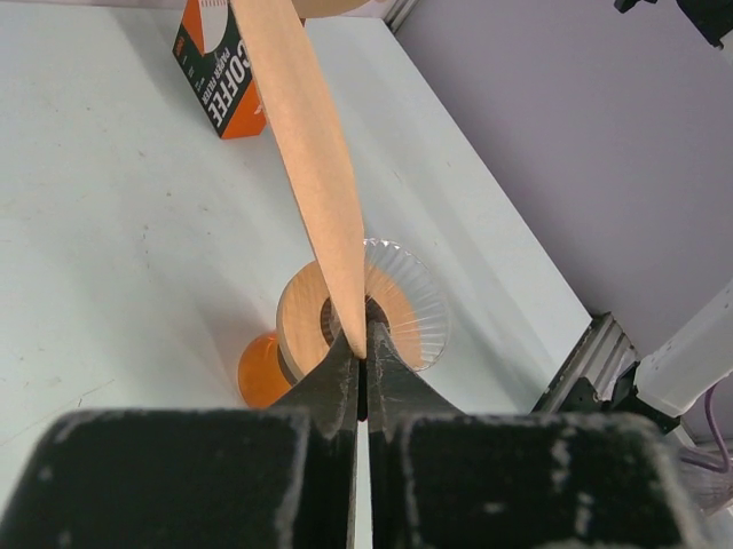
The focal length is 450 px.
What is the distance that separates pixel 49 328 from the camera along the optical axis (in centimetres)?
34.9

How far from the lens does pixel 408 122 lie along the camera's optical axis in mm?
759

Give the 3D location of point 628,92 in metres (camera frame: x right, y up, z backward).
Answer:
(0.417, 0.301, -0.717)

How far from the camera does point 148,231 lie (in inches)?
16.78

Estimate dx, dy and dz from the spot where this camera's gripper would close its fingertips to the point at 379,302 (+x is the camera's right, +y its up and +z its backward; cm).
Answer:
(0.9, -0.2, -20.9)

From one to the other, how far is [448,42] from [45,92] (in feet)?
2.301

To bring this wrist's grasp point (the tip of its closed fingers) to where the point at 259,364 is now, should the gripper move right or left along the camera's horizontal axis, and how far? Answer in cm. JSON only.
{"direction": "left", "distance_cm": 9.6}

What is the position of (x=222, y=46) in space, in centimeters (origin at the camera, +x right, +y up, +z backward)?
(-15.6, 24.5, -46.9)

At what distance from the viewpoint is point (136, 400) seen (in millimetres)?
361

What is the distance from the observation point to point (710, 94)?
2.152ft

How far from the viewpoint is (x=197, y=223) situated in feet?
1.507

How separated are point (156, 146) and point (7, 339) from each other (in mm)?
235

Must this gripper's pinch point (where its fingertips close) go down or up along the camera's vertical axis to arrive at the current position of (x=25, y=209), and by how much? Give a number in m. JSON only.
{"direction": "up", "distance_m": 0.075}

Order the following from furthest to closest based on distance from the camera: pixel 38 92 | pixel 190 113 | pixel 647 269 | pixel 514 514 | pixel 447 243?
1. pixel 647 269
2. pixel 447 243
3. pixel 190 113
4. pixel 38 92
5. pixel 514 514

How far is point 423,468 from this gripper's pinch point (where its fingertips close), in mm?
117

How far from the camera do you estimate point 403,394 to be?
86 mm

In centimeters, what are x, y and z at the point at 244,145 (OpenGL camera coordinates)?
(-15.2, 15.9, -53.8)

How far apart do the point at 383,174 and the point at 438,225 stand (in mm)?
114

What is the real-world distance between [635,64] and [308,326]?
70.5cm

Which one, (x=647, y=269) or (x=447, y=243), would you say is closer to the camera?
(x=447, y=243)

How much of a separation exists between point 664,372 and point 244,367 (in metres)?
0.464

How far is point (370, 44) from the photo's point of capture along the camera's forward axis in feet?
2.627

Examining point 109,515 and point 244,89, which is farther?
point 244,89

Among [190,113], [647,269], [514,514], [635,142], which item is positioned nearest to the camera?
[514,514]

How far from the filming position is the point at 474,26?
32.61 inches

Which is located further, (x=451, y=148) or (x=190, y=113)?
(x=451, y=148)

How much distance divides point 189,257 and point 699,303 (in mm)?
818
